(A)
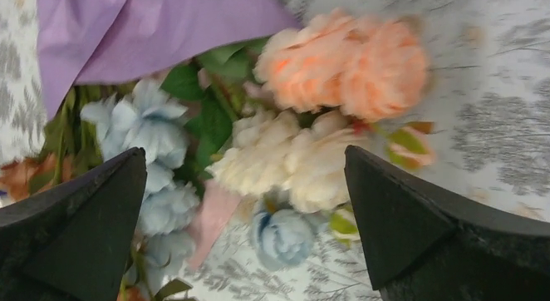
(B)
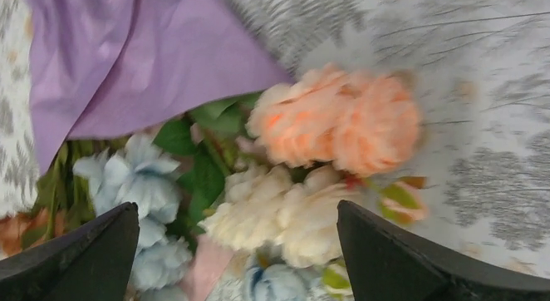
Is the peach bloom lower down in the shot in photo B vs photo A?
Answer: yes
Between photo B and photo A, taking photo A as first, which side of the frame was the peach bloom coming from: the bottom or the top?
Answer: the top
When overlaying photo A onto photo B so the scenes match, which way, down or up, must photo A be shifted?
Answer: down
